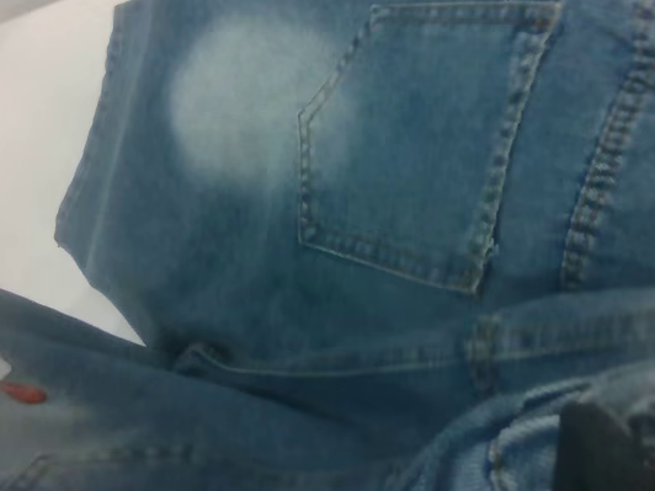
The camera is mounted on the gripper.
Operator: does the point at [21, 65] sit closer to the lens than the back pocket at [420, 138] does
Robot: Nope.
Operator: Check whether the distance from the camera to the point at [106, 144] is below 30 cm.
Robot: Nope.
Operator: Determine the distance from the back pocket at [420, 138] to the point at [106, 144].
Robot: 26.2 cm.
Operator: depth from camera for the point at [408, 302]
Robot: 31.9 cm.
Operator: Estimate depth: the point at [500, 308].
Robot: 28.8 cm.
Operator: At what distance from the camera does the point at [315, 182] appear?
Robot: 36.7 cm.
